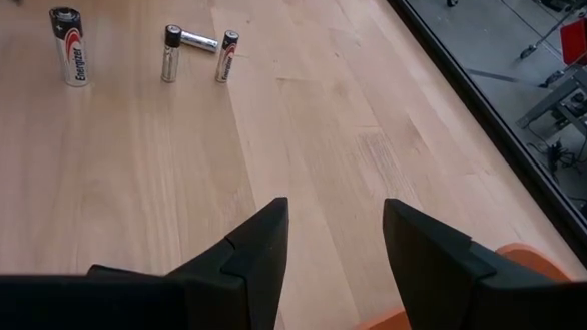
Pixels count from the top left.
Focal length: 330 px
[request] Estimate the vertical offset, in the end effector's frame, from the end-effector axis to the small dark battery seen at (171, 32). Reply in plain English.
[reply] The TCP, moving up or down in the tool frame to center on the small dark battery seen at (171, 32), needs to go 5 cm up.
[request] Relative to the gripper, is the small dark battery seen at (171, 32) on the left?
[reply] Yes.
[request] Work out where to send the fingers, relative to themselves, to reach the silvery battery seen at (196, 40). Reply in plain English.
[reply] Should be 10 cm to the left, 5 cm up and 18 cm forward.
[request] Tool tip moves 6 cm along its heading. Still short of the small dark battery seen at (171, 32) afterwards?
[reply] Yes.
